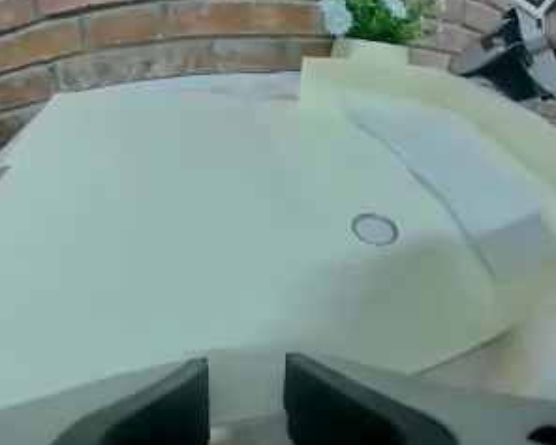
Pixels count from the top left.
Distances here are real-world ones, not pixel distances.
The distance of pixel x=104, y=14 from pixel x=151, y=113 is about 8 inches.
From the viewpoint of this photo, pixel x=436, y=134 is 12 inches away.
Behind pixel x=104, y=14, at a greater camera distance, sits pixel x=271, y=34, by 4 inches.
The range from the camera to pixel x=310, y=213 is 8 inches.
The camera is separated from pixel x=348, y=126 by 12 inches.
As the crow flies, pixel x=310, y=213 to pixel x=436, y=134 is 9 inches.
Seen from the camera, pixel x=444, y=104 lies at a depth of 14 inches.
